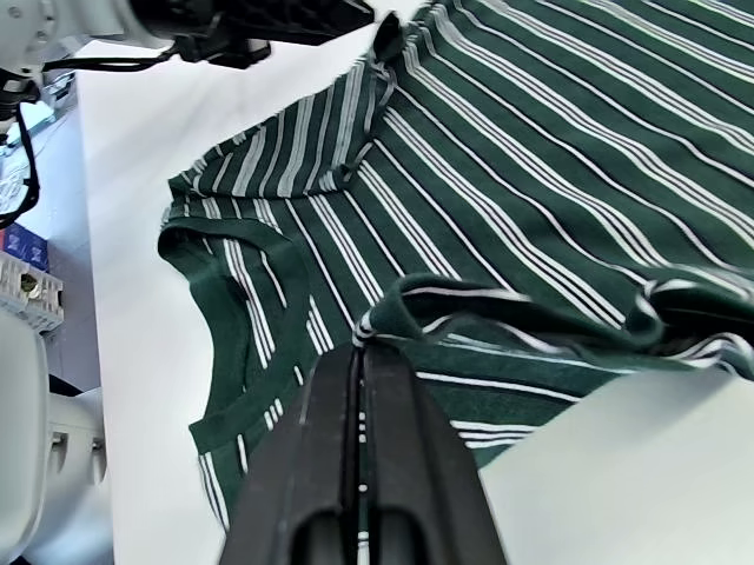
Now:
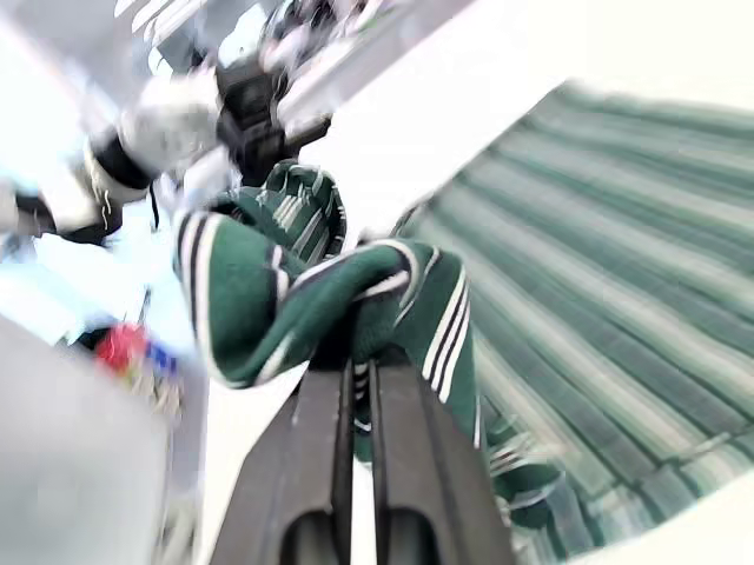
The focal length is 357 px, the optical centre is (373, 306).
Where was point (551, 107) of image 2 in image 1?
out of view
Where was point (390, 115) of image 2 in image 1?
out of view
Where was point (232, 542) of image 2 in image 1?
on the gripper
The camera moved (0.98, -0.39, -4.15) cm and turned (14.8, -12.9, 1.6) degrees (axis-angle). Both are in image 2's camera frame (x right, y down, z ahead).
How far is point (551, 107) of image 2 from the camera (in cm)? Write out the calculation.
In image 1: out of view, so can't triangulate
Depth by eye ≈ 36.6 cm
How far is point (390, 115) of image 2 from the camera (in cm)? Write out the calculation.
In image 1: out of view, so can't triangulate
Depth by eye ≈ 59.8 cm
